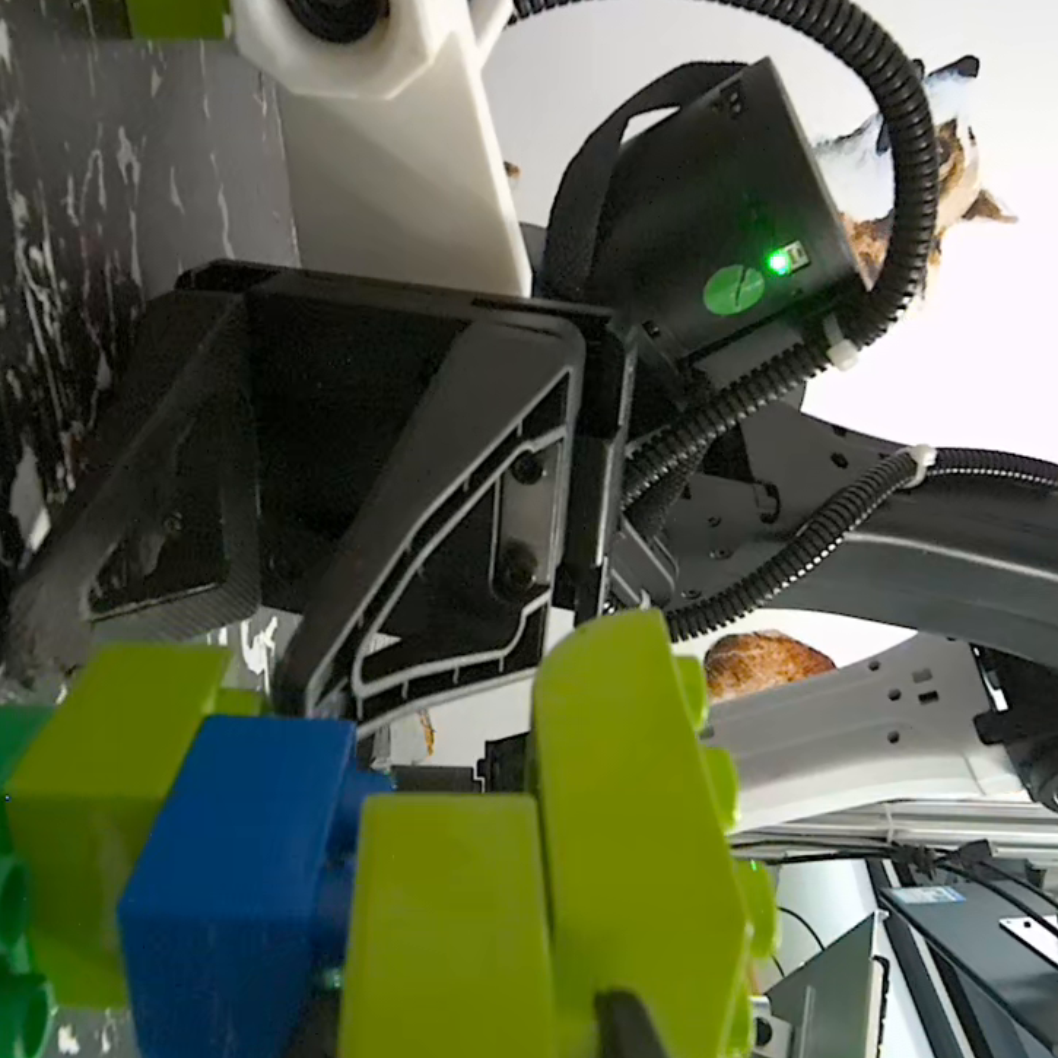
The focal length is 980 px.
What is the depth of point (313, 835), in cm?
11.2
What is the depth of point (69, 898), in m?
0.115
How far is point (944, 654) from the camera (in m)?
0.469
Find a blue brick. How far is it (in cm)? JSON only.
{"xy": [219, 915], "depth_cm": 10.2}
